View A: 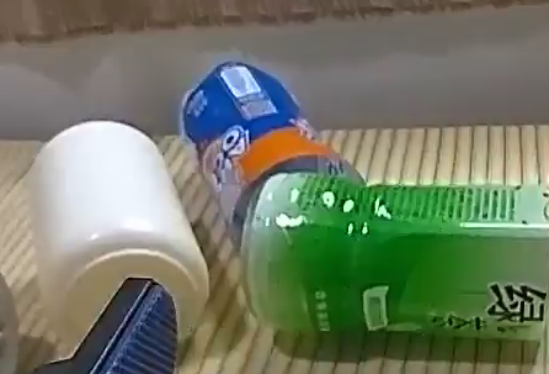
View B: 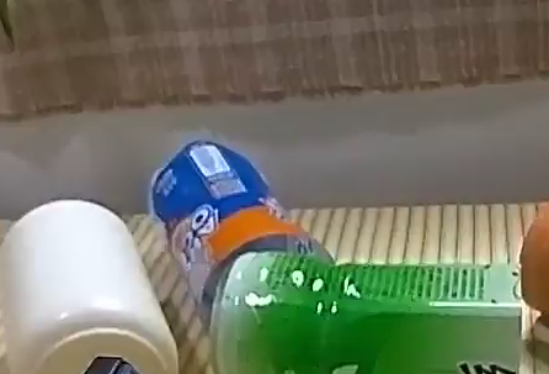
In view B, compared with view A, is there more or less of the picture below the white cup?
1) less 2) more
1

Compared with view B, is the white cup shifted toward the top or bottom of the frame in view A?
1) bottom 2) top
2

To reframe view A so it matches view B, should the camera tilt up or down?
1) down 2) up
2

